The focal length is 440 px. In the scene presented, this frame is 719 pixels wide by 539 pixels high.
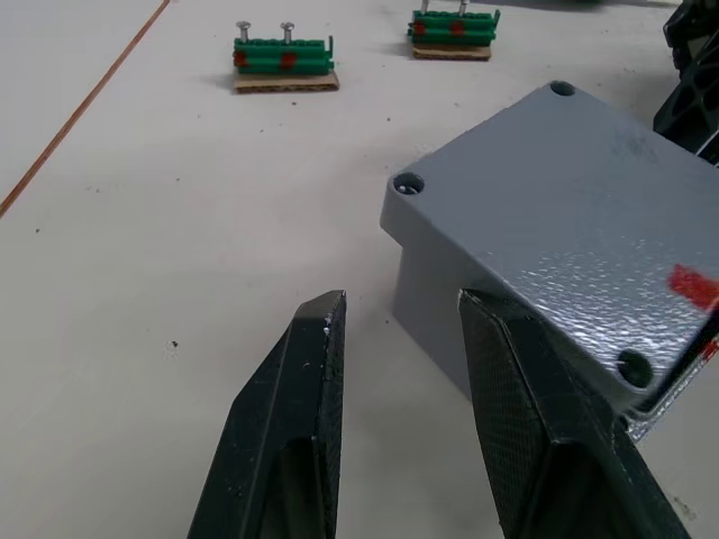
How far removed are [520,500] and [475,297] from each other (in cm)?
4.2

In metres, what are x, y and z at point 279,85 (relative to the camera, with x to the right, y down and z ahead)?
(-0.040, -0.089, 0.215)

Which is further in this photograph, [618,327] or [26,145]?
[26,145]

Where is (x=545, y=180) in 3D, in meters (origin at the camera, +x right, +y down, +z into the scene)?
(0.047, -0.023, 0.112)

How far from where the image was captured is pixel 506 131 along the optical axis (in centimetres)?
12.2

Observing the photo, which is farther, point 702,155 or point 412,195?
point 702,155

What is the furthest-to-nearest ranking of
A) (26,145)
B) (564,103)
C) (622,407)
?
(26,145) > (564,103) > (622,407)

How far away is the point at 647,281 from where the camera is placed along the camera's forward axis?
0.10 metres

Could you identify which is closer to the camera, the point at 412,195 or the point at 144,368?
the point at 412,195

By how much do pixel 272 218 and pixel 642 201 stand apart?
122 mm

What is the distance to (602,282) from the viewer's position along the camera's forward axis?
0.10m

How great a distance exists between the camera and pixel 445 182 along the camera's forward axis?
4.31 inches

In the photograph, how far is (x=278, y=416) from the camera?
62 mm

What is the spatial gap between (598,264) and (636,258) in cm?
1.0

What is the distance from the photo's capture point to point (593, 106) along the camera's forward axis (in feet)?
0.43

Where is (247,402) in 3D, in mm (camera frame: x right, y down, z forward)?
(-17, 20, 67)

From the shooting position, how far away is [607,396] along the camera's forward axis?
8.4 cm

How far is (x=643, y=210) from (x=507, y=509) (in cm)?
7.9

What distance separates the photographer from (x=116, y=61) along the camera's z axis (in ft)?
0.74

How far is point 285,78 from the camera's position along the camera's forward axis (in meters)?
0.22

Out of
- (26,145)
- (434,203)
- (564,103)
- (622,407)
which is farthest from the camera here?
(26,145)

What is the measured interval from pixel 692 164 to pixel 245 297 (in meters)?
0.14

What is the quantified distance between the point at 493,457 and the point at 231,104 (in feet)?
0.63
